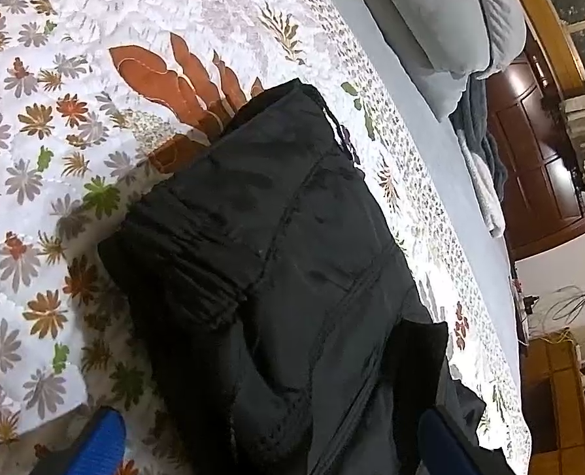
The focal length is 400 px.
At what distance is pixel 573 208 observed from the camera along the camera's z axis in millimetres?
1814

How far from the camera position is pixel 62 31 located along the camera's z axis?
127mm

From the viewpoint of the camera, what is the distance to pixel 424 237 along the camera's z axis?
61.2cm

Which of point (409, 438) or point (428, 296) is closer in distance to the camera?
point (409, 438)

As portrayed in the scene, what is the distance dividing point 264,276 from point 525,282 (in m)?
2.456

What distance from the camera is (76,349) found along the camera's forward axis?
10.5 centimetres

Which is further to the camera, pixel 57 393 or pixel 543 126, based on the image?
pixel 543 126

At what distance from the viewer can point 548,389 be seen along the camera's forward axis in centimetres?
198.4

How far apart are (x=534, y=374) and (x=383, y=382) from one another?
8.360 ft

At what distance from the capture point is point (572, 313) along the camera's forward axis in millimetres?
2144

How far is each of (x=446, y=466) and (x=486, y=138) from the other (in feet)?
5.366

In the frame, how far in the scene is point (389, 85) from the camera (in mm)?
779

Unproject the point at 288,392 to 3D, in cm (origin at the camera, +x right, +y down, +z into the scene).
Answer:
(-0.1, 4.2, 10.5)

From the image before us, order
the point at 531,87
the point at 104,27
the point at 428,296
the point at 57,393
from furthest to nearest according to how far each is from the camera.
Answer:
the point at 531,87 → the point at 428,296 → the point at 104,27 → the point at 57,393

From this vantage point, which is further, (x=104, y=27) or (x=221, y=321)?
(x=104, y=27)

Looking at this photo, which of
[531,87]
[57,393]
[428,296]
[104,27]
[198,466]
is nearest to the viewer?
[57,393]

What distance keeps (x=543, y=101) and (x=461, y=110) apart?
2.291 feet

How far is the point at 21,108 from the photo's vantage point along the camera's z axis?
106 millimetres

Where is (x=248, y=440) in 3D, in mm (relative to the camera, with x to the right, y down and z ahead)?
(-11, 52, 94)

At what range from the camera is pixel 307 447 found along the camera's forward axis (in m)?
0.111

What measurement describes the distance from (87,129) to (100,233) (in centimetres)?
4.0

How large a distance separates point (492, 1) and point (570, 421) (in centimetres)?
207.2

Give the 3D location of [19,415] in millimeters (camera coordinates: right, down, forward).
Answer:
(-77, 47, 85)
